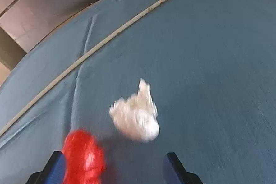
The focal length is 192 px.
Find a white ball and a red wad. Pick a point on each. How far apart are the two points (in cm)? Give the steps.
White ball: pixel (135, 116), depth ≈ 18.3 cm
Red wad: pixel (83, 171), depth ≈ 17.9 cm
Difference in the image plane ≈ 7.4 cm
Depth difference = 18.3 - 17.9 = 0.4 cm
Total distance = √(difference in the image plane² + depth difference²) = √(7.4² + 0.4²) = 7.4 cm
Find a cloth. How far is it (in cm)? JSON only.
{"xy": [233, 71], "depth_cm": 19.0}
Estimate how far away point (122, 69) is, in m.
0.289
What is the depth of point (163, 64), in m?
0.252
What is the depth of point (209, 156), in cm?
15.9
